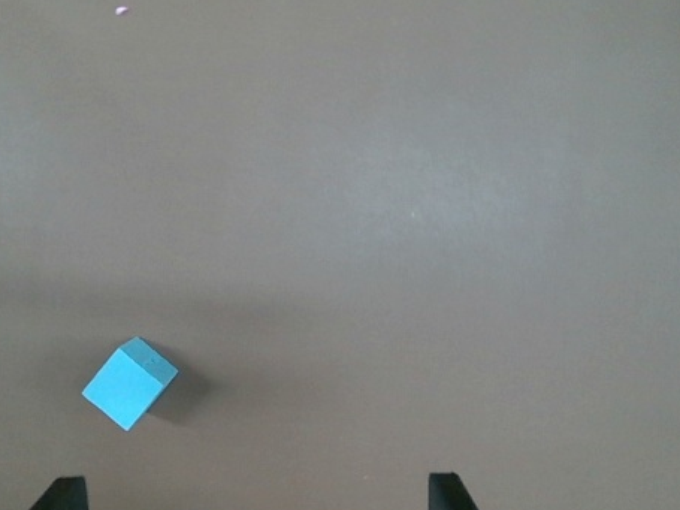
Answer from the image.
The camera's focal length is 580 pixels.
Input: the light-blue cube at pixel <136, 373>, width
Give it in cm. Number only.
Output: 7.5
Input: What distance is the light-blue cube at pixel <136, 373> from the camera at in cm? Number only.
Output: 56.1
